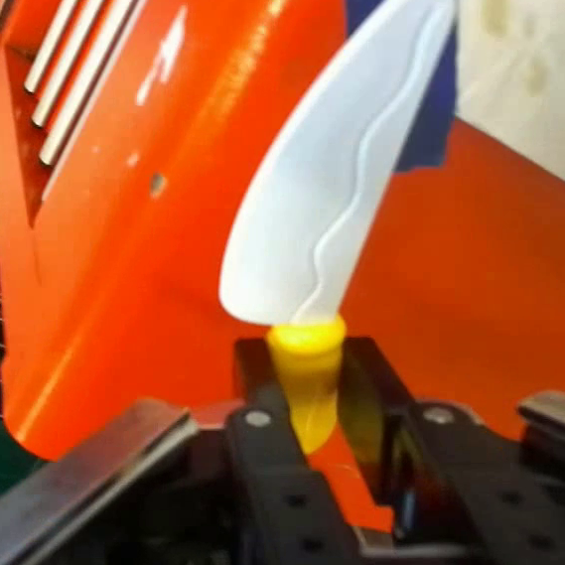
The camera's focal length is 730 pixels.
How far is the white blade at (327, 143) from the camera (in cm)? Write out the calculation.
True span ~ 2.3 cm
Endpoints: (283, 126), (393, 170)
Span in pixels = sqrt((393 - 283)**2 + (170 - 126)**2) = 118 px
Depth = focal length * true span / span in pixels = 730 * 2.3 / 118 = 14.2 cm
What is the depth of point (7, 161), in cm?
33.6
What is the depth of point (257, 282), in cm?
14.8
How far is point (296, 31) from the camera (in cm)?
17.3
